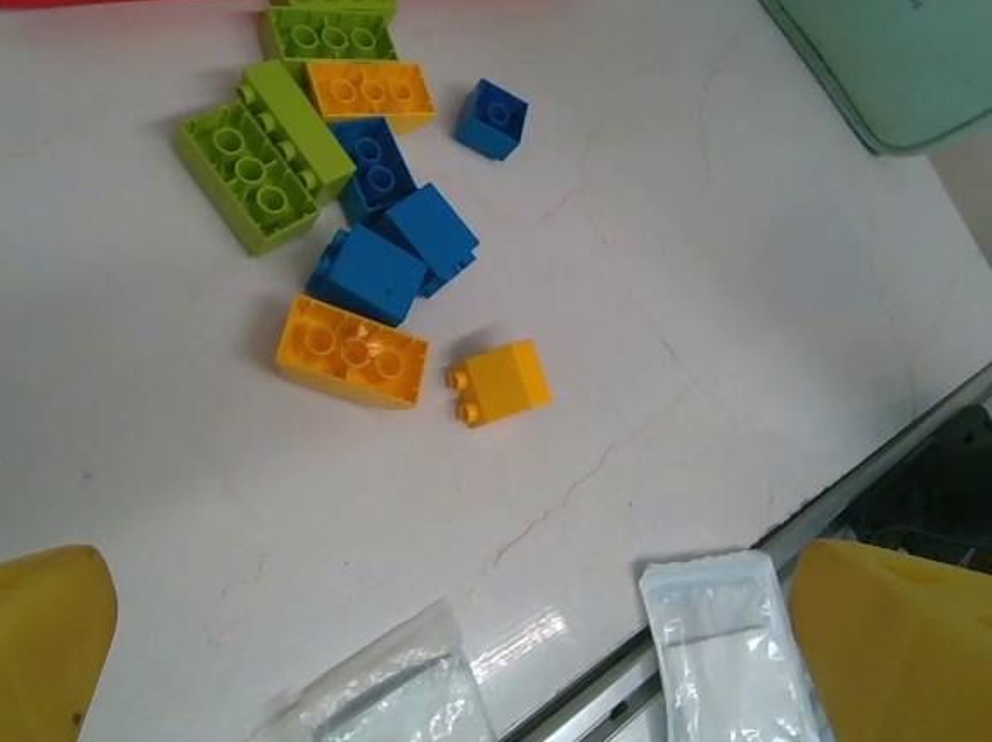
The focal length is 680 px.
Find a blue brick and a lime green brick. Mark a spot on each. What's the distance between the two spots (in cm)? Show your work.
Blue brick: pixel (366, 275), depth ≈ 29.3 cm
Lime green brick: pixel (283, 109), depth ≈ 30.1 cm
Offset across the image ≈ 8.3 cm
Depth offset = 30.1 − 29.3 = 0.8 cm
Total distance = √(offset across the image² + depth offset²) = √(8.3² + 0.8²) = 8.3 cm
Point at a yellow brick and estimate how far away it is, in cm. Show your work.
Location: (501, 383)
Edges: (460, 396), (541, 370)
Span in the image = √((541 − 460)² + (396 − 370)²) = 85 px
Actual span ≈ 4.0 cm
Distance = focal length × actual span / span in the image = 680 × 4.0 / 85 = 32.0 cm
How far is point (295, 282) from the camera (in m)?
0.31
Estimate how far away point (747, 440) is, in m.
0.41
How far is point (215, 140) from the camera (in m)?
0.29
